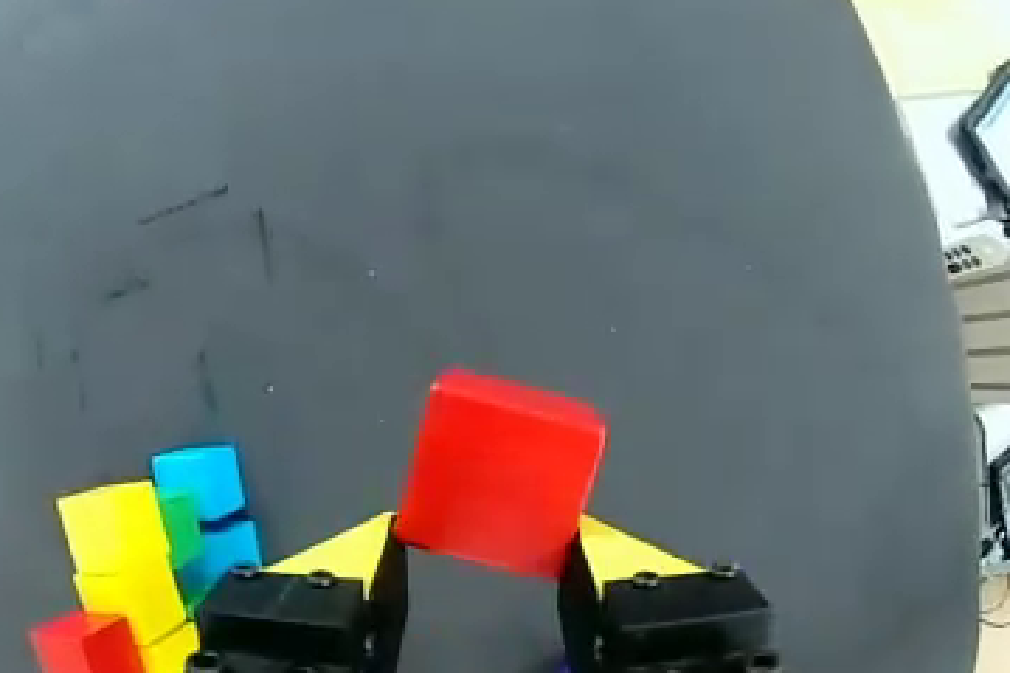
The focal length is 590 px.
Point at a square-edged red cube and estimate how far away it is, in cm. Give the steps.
Pixel: (505, 460)
Edge pixels: (414, 450), (585, 496)
Apparent span = √((585 − 414)² + (496 − 450)²) = 177 px
Actual span ≈ 3.0 cm
Distance = focal length × actual span ÷ apparent span = 590 × 3.0 ÷ 177 = 10.0 cm
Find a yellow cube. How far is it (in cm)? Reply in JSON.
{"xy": [111, 525], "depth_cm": 17.1}
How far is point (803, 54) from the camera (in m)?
0.262
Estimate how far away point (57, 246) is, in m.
0.279
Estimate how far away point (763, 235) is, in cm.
25.4
